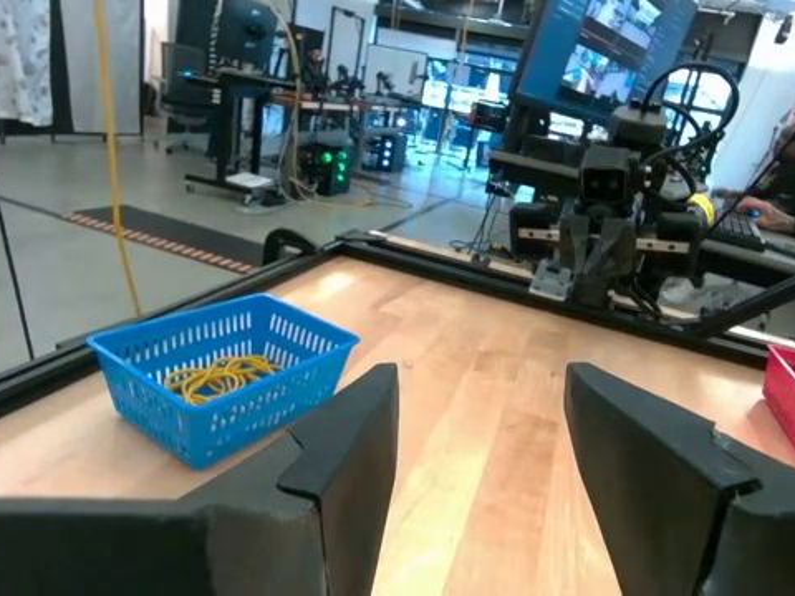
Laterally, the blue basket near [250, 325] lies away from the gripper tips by 6.5 in to the left.
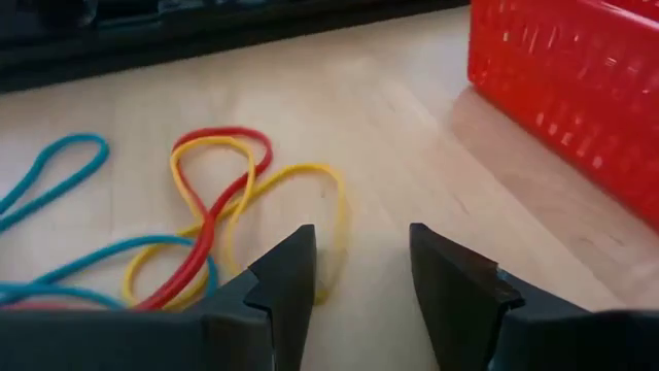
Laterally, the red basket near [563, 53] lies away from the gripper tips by 3.1 in to the right.
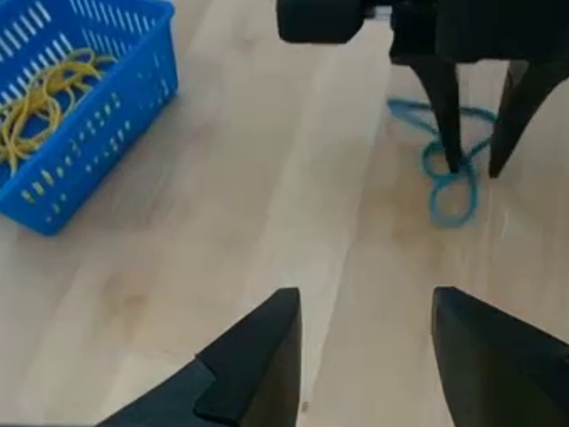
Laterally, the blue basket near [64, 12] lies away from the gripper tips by 6.9 in to the left.
